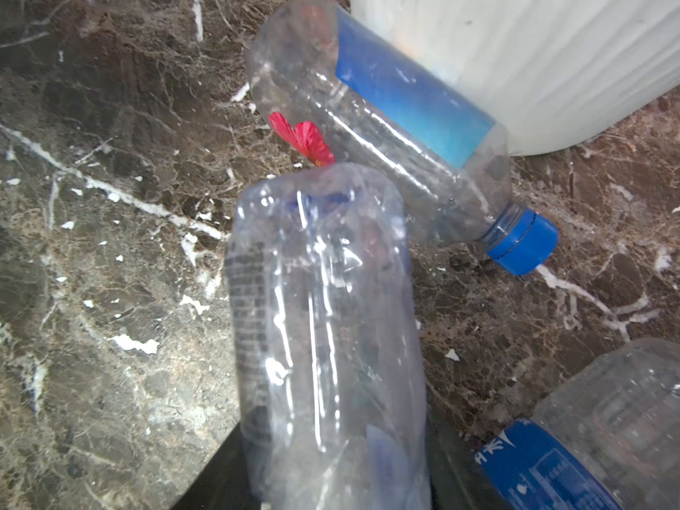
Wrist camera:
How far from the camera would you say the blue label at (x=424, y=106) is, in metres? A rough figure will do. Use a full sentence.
In camera coordinates, the blue label at (x=424, y=106) has a depth of 0.14m.
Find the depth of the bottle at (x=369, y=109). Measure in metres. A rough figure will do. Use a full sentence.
The camera is separated from the bottle at (x=369, y=109) by 0.14m.
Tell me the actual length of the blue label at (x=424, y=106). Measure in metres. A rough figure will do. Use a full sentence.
The actual length of the blue label at (x=424, y=106) is close to 0.08m.
